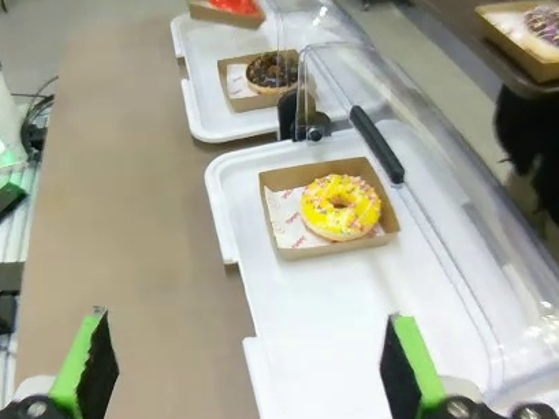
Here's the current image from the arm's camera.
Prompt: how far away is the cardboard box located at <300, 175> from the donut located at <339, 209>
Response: 8.2 cm

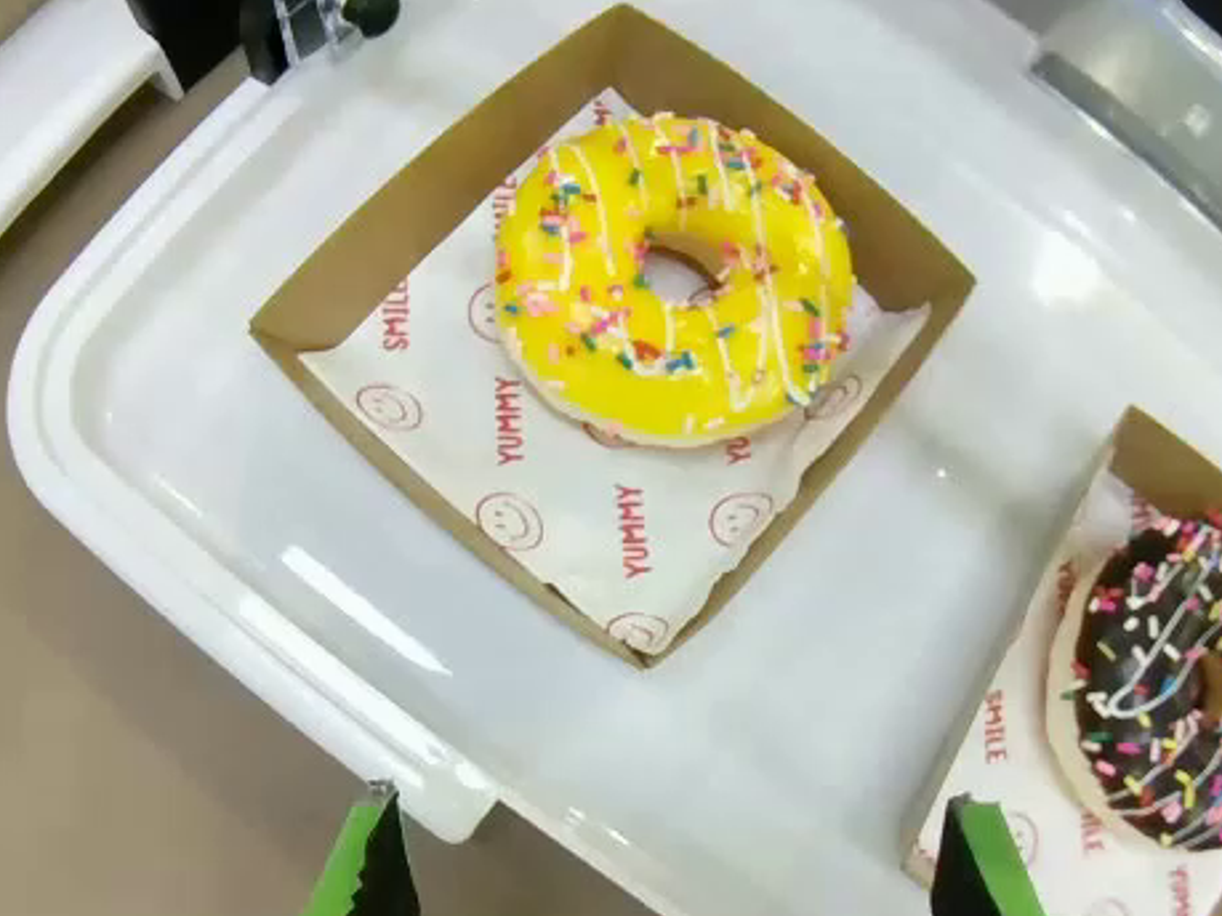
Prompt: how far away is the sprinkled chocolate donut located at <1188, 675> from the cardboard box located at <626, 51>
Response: 23.2 cm

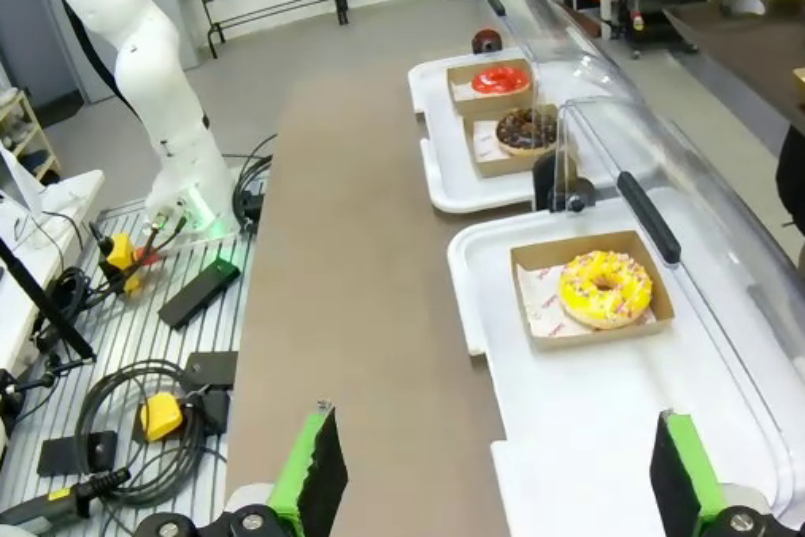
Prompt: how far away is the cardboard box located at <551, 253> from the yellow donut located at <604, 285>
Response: 7.3 cm

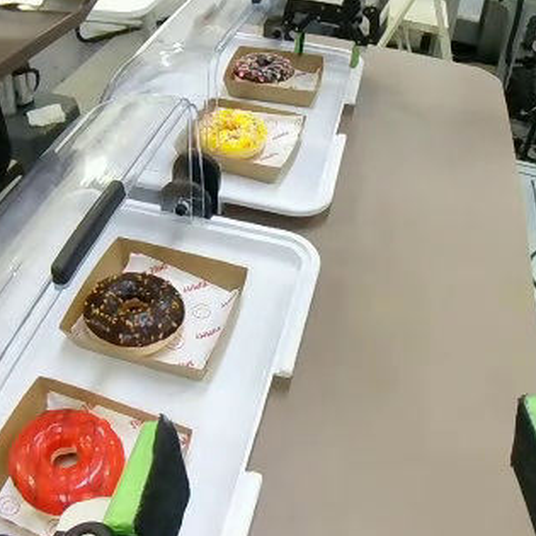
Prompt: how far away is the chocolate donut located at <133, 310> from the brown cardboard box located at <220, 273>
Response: 9.8 cm

